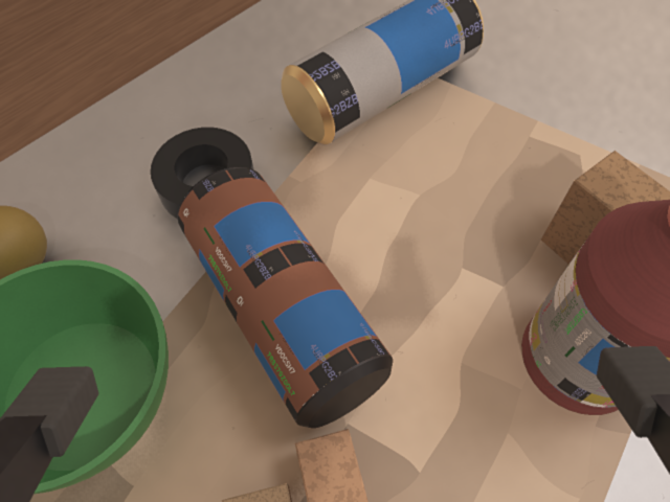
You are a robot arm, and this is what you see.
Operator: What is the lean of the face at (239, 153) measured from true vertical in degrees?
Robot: about 90 deg
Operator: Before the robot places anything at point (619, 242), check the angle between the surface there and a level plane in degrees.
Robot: about 57 deg
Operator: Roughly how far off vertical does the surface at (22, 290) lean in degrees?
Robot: about 12 deg
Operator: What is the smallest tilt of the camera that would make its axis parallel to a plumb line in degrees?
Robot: about 30 deg
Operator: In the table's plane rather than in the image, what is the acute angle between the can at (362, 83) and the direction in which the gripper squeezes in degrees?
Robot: about 37 deg
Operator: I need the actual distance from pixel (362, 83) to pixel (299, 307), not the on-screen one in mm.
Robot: about 154 millimetres
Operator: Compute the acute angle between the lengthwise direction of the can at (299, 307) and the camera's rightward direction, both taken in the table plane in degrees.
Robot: about 58 deg
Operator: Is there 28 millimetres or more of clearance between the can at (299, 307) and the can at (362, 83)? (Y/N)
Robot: Y
